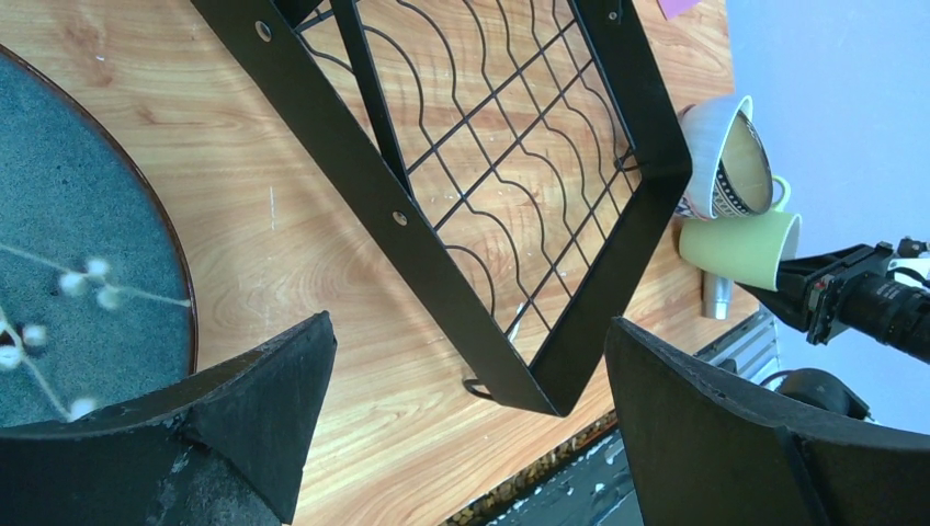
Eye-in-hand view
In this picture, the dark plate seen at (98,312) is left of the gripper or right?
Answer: left
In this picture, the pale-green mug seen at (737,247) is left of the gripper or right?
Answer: right
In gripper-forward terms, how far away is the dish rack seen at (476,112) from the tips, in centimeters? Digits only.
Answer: 21.3
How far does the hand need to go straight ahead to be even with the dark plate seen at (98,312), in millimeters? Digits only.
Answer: 6
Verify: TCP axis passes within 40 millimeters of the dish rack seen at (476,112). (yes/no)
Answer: No
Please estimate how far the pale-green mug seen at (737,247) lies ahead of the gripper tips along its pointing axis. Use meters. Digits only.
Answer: 0.245
